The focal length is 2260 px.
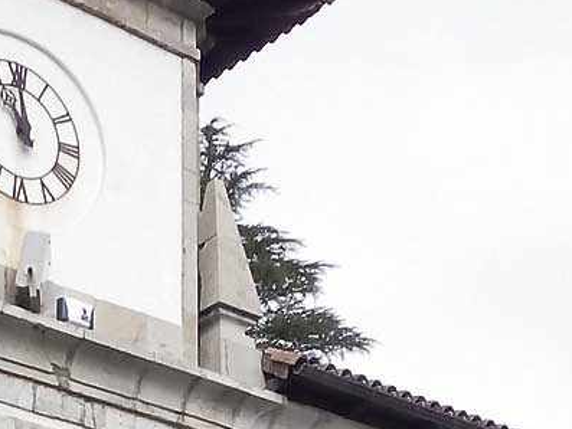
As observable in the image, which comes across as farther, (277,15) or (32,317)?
(277,15)

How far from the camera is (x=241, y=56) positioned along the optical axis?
20.1 metres

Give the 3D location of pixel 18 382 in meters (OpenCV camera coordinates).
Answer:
(-1.92, 1.21, 16.25)

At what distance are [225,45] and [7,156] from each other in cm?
335

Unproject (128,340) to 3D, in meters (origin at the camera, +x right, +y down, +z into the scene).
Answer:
(-1.20, 0.96, 17.30)

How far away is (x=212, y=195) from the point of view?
61.1 ft

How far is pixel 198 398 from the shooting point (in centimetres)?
1746

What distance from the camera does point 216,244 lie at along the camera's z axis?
1831cm

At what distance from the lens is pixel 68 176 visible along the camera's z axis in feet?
57.6

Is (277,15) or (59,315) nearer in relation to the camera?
(59,315)

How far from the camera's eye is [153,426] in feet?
56.2

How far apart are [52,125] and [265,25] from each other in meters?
2.78

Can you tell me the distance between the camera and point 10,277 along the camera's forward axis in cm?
1672

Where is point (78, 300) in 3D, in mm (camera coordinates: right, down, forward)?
(-1549, 644, 16914)

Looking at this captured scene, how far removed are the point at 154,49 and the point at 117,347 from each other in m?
3.15

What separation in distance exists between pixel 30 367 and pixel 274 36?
4764 mm

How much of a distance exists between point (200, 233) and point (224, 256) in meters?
0.39

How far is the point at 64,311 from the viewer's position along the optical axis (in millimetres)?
16612

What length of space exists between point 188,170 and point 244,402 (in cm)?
206

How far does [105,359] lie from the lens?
1678 cm
